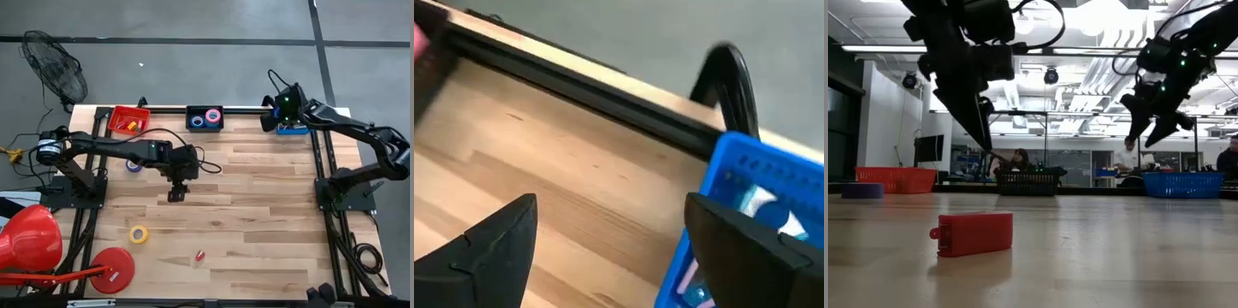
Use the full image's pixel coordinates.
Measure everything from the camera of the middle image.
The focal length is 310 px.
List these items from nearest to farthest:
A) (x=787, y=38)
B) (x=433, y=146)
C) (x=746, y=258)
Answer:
(x=746, y=258) < (x=433, y=146) < (x=787, y=38)

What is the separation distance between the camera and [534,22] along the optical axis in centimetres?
136.0

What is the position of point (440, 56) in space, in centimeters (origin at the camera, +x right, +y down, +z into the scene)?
(-14.8, -8.1, 24.1)

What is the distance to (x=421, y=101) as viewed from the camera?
0.243 meters

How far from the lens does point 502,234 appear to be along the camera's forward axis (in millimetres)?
71

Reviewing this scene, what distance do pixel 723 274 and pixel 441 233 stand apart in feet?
0.710

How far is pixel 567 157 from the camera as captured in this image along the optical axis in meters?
0.244

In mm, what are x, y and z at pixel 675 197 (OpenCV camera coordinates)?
(40, 32, 234)

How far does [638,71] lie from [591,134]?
1.078m

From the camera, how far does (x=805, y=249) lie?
71 millimetres

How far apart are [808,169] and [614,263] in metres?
0.133

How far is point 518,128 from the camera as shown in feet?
0.827

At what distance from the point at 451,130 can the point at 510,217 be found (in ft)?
0.683

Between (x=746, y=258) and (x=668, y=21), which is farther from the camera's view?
(x=668, y=21)

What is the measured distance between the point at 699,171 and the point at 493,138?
16.7 centimetres

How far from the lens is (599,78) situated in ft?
0.823

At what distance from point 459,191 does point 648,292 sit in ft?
0.528

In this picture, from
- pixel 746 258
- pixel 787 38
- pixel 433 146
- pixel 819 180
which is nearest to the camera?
pixel 746 258

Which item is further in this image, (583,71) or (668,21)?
(668,21)

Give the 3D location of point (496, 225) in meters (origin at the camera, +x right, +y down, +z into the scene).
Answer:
(-0.031, 0.018, 0.076)

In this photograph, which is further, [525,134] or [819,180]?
[525,134]

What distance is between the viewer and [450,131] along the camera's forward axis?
9.88 inches

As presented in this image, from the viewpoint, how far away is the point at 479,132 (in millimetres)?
251
